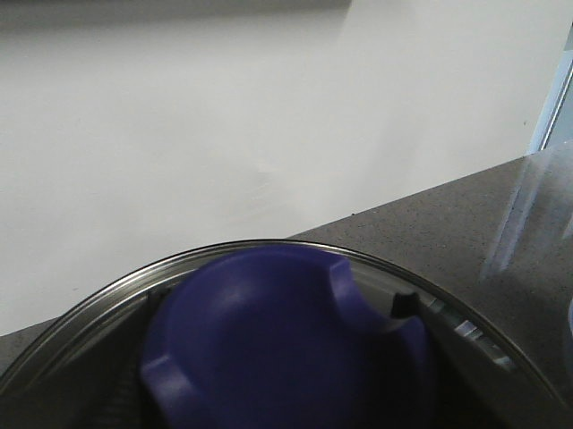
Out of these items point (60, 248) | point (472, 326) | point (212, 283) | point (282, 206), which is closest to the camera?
point (212, 283)

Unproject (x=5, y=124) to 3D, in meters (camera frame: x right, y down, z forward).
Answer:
(-0.199, -0.051, 0.315)

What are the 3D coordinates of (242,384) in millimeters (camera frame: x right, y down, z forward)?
(-10, 41, 97)

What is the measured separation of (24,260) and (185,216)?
5.53 inches

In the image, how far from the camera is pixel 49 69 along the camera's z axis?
0.311 metres

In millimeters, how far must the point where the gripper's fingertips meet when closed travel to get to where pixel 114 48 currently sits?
282

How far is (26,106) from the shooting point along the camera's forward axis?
1.036 feet

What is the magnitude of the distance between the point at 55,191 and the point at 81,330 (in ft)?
0.788

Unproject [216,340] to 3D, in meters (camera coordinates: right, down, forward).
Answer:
(-0.016, 0.033, 0.102)

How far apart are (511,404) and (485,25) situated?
54.9cm

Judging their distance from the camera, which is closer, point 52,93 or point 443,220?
point 52,93

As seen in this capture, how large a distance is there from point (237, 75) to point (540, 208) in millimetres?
469

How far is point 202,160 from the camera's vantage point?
41.5cm

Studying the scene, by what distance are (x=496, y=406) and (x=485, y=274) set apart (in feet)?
1.559

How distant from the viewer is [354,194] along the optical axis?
1.850ft

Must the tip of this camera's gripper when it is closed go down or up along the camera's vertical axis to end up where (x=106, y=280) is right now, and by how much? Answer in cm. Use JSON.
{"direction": "down", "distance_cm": 4.8}

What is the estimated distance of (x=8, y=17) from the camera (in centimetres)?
28.4

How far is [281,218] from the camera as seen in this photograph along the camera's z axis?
515 millimetres

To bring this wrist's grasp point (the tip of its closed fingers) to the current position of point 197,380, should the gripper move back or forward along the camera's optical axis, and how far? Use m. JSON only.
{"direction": "back", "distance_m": 0.025}

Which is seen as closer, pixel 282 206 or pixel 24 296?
pixel 24 296

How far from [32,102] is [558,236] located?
0.592 metres

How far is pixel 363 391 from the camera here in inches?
3.77

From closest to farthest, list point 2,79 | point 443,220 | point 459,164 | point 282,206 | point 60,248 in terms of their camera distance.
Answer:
1. point 2,79
2. point 60,248
3. point 282,206
4. point 443,220
5. point 459,164

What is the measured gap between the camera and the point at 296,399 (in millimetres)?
95

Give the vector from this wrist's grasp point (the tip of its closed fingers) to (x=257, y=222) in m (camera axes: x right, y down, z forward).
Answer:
(-0.033, -0.003, 0.381)

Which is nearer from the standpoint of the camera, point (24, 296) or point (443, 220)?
point (24, 296)

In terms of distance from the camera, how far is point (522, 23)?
1.819 feet
